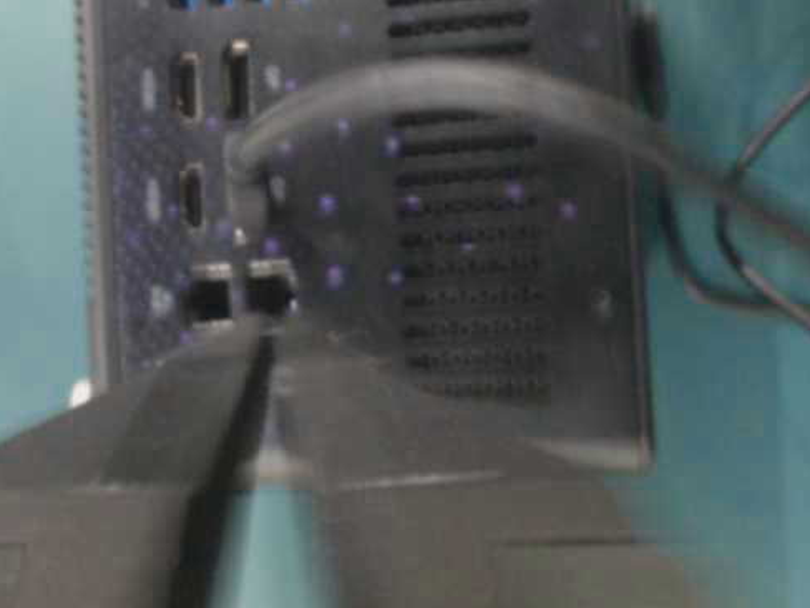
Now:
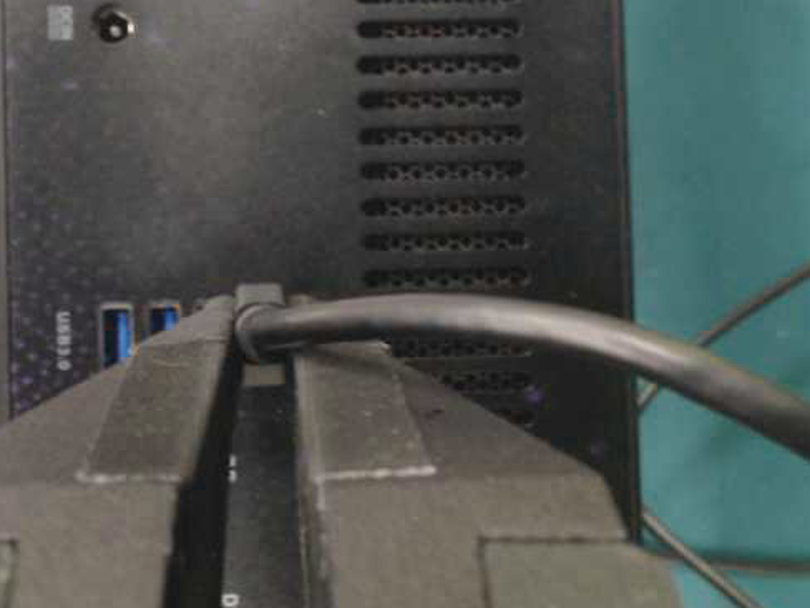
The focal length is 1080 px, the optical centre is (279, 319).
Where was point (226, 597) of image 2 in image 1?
[276, 183]
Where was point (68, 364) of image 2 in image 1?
[149, 4]
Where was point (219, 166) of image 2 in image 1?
out of view
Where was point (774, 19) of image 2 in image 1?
out of view
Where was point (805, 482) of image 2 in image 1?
out of view
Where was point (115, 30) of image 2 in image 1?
out of view
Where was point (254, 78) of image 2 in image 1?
out of view
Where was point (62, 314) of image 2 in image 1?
out of view
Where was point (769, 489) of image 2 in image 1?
out of view
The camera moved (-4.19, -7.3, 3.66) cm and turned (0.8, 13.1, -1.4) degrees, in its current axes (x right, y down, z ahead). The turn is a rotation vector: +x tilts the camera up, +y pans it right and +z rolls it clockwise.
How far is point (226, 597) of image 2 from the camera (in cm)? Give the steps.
In image 1: (276, 183)
Lens distortion: small
Without the rotation = (276, 183) rotated by (-0.8, -13.1, 1.4) degrees = (28, 192)
Shift in y = 192 − 597 = -405 px
Pixels from centre = 192 − 319 = -127 px
Depth = (focal length × move down − pixels from centre × move ahead) ÷ shift = (1080 × (-7.3) − (-127) × 3.66) ÷ (-405) = (-7884 − (-464.82)) ÷ (-405) = -7419.18 ÷ (-405) = 18.3 cm
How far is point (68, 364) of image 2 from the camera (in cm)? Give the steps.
In image 1: (149, 4)
Lens distortion: small
Without the rotation = (149, 4) rotated by (-0.8, -13.1, 1.4) degrees = (-104, -3)
Shift in y = -3 − 364 = -367 px
Pixels from centre = -3 − 319 = -322 px
Depth = (focal length × move down − pixels from centre × move ahead) ÷ shift = (1080 × (-7.3) − (-322) × 3.66) ÷ (-367) = (-7884 − (-1178.52)) ÷ (-367) = -6705.48 ÷ (-367) = 18.3 cm
